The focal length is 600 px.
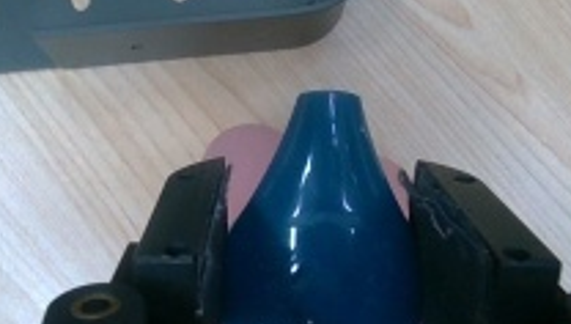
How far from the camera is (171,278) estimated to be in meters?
0.07

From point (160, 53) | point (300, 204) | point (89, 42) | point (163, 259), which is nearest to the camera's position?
point (163, 259)

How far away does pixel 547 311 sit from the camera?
76 mm

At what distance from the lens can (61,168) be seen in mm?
233

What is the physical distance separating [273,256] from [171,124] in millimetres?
154

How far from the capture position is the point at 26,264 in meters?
0.23

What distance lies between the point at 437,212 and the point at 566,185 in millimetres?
187

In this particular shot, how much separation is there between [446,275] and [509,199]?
17.7 cm

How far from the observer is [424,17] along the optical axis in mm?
258

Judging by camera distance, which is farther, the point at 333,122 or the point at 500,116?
the point at 500,116

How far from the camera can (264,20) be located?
8.33 inches

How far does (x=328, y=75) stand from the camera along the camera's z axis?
9.85 inches

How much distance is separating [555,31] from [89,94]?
0.653 feet

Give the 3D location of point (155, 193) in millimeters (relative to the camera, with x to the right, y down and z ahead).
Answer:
(-52, 13, 237)

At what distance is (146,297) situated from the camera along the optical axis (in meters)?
0.07

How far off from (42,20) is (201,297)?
0.20 m

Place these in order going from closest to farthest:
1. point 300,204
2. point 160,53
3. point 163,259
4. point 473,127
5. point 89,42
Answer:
point 163,259, point 300,204, point 89,42, point 160,53, point 473,127

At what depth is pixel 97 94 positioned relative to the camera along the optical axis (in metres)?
0.24

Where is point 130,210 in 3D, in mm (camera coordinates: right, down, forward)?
(-62, 19, 235)

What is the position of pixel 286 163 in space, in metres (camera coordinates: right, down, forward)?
(0.000, 0.000, 0.100)

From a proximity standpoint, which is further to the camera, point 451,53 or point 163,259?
point 451,53

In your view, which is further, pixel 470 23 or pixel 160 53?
pixel 470 23

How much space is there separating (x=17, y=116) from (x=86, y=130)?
0.03 metres
